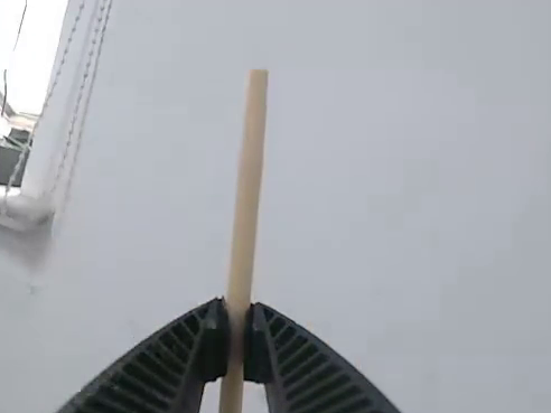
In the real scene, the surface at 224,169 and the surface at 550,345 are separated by 267 millimeters, point to point.
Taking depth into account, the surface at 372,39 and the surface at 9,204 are 343 millimeters apart.
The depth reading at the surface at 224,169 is 413 millimeters.
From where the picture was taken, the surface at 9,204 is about 454 millimeters away.
